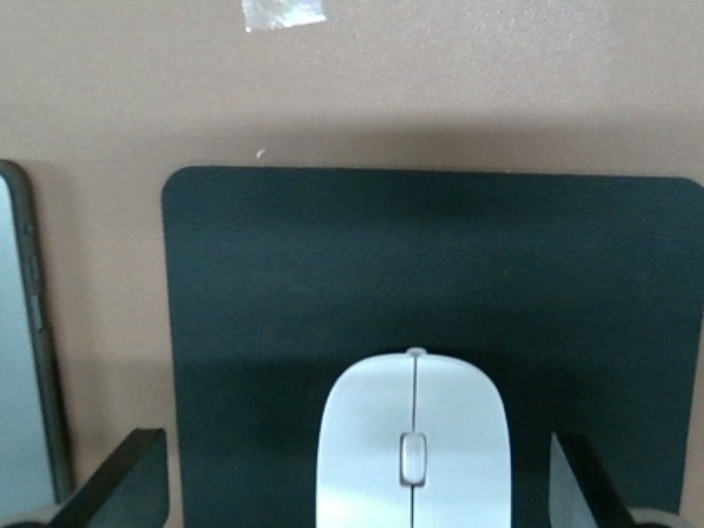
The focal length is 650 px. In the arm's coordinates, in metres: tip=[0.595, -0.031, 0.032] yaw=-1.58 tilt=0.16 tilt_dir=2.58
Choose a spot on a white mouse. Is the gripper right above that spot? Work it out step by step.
White mouse: at (414, 513)
Spot straight below the gripper: (374, 391)
Offset right in the image: about 0.011 m
Offset up in the image: about -0.034 m
Image right, in the arm's axes = (cos(yaw), sin(yaw)) = (cos(-1.58), sin(-1.58)) = (-0.009, -1.000)
Image up, in the arm's axes = (-sin(yaw), cos(yaw)) = (1.000, -0.009)
Move = offset right * image right + offset up * image up = 0.011 * (-0.009, -1.000) + (-0.034) * (1.000, -0.009) = (-0.034, -0.011) m
New position = tip + move = (0.595, -0.031) + (-0.034, -0.011) = (0.561, -0.042) m
Length of the move = sqrt((-0.034)^2 + (-0.011)^2) = 0.036 m
Lined up (within 0.02 m)? 0.036 >= 0.02, so no
